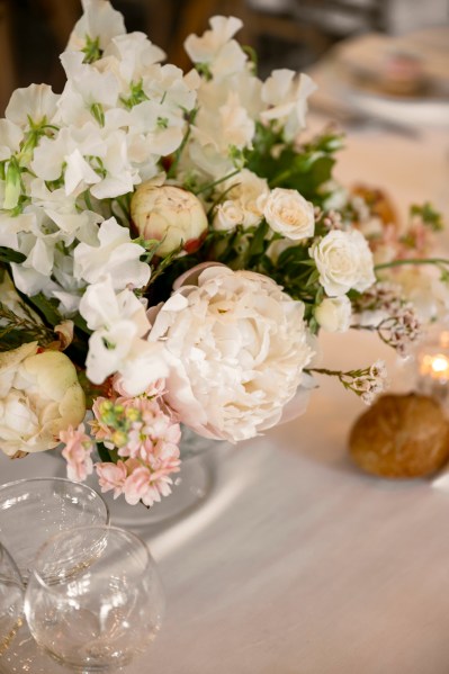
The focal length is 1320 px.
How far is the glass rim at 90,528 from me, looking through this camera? 80.0 cm
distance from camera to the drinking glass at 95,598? 79.3 cm
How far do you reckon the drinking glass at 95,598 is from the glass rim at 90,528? 4.2 cm
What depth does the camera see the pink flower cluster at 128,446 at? 74.7 cm
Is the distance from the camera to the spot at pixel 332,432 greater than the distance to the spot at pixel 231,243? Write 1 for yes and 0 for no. 1
